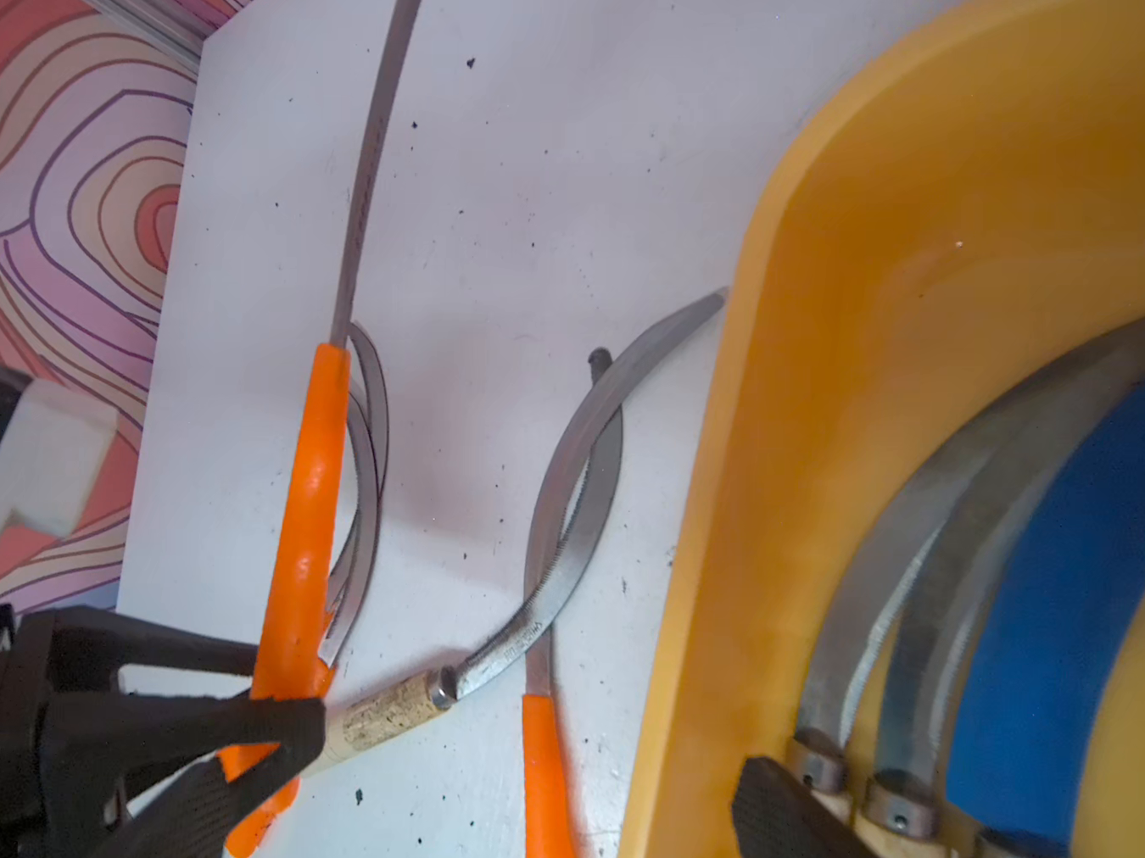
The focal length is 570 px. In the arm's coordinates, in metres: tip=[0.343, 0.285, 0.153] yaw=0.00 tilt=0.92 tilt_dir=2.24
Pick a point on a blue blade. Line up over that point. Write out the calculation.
Blue blade: pixel (1109, 532)
Spot straight below the gripper: (664, 723)
Gap right in the picture: about 0.095 m
Gap up in the picture: about 0.045 m
Picture right, in the arm's axes = (cos(yaw), sin(yaw)) = (cos(0.00), sin(0.00)) = (1.000, 0.000)
Picture up, in the arm's axes = (-sin(yaw), cos(yaw)) = (0.000, 1.000)
Move = gap right * picture right + gap up * picture up = 0.095 * (1.000, 0.000) + 0.045 * (0.000, 1.000) = (0.095, 0.045) m
New position = tip + move = (0.343, 0.285) + (0.095, 0.045) = (0.438, 0.330) m
Distance to move = sqrt(0.095^2 + 0.045^2) = 0.105 m
Already lined up (within 0.02 m)? 0.105 >= 0.02, so no
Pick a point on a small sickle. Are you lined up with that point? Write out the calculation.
Small sickle: pixel (306, 524)
Spot straight below the gripper: (664, 723)
Gap right in the picture: about -0.106 m
Gap up in the picture: about 0.052 m
Picture right, in the arm's axes = (cos(yaw), sin(yaw)) = (cos(0.00), sin(0.00)) = (1.000, 0.000)
Picture up, in the arm's axes = (-sin(yaw), cos(yaw)) = (0.000, 1.000)
Move = gap right * picture right + gap up * picture up = -0.106 * (1.000, 0.000) + 0.052 * (0.000, 1.000) = (-0.106, 0.052) m
New position = tip + move = (0.343, 0.285) + (-0.106, 0.052) = (0.237, 0.337) m
Distance to move = sqrt((-0.106)^2 + 0.052^2) = 0.118 m
Lined up (within 0.02 m)? 0.118 >= 0.02, so no
